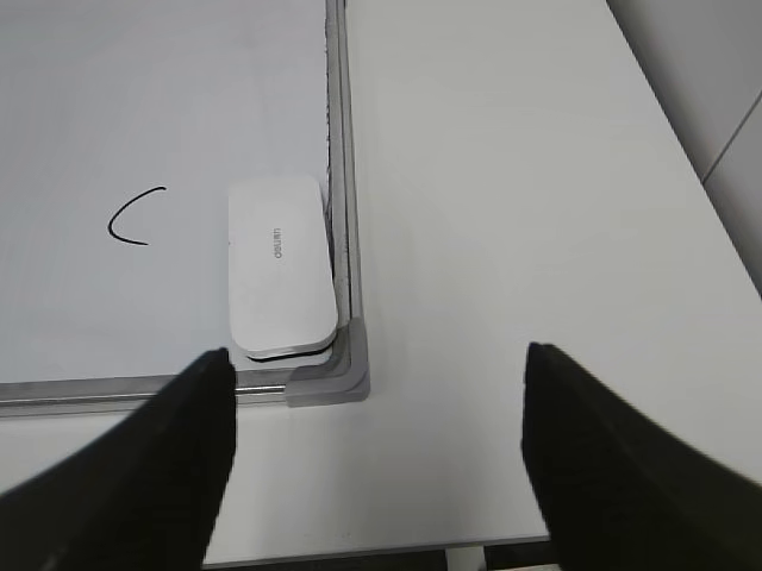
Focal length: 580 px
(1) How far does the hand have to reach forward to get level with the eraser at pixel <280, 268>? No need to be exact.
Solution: Something like 22 cm.
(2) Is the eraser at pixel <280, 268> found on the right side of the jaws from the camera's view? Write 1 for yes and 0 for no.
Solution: 0
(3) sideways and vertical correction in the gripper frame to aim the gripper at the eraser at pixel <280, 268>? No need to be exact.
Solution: Go 6 cm left and 8 cm down.
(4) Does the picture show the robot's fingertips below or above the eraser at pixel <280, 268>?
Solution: In the picture, the robot's fingertips are below the eraser at pixel <280, 268>.
